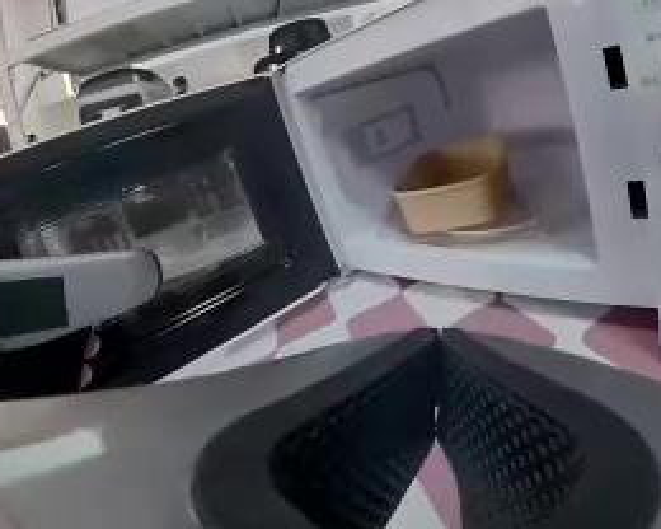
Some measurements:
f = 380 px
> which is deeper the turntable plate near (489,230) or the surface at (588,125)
the turntable plate near (489,230)
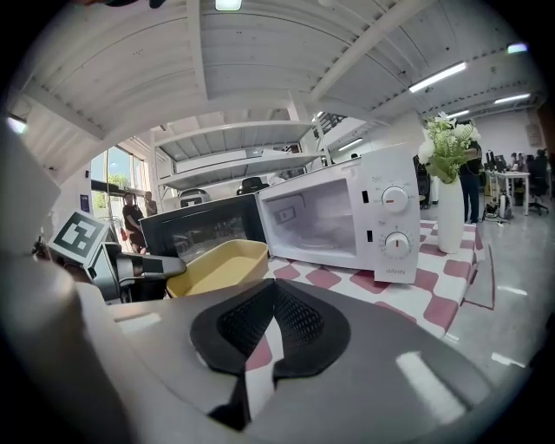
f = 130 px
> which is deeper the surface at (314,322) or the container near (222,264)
the container near (222,264)
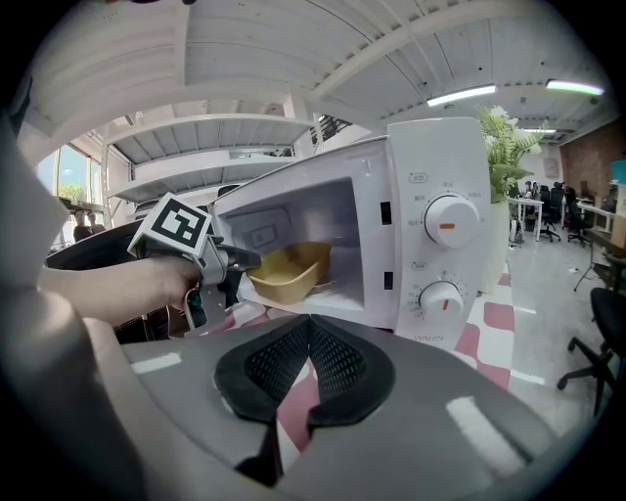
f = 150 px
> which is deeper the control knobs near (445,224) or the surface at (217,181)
the surface at (217,181)
